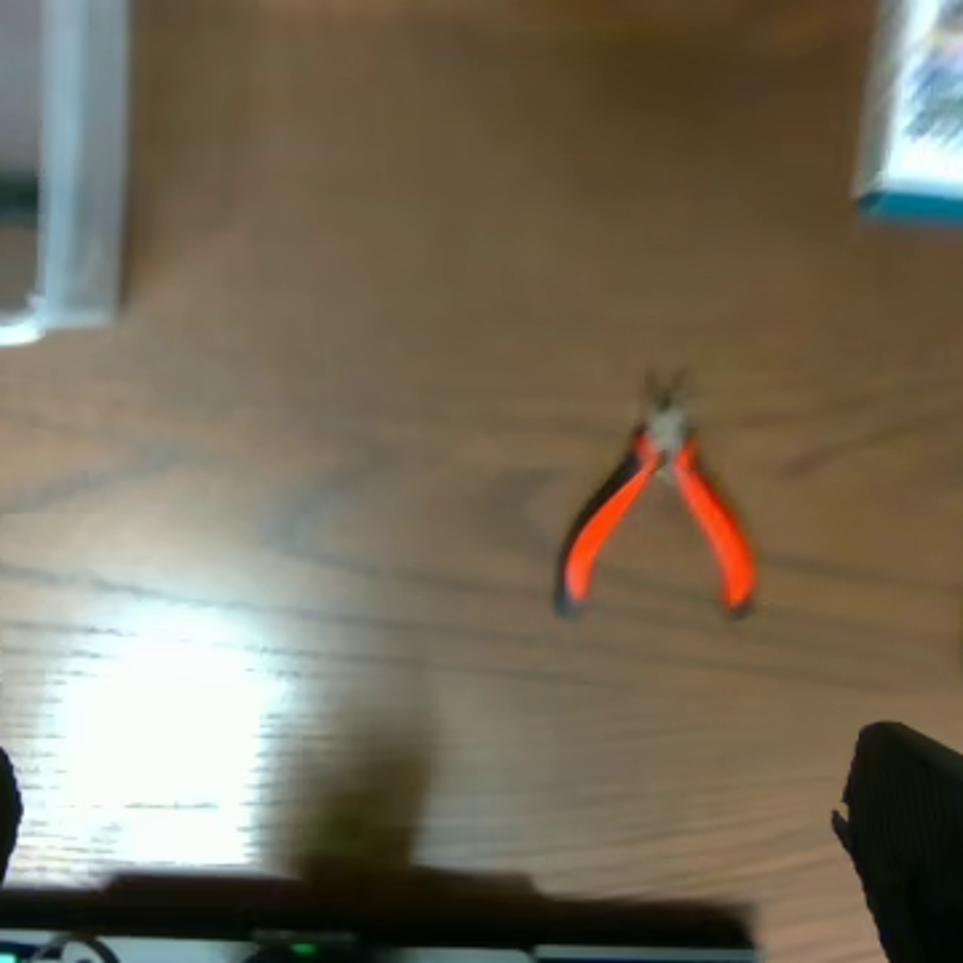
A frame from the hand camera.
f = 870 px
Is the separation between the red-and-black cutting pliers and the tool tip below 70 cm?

yes

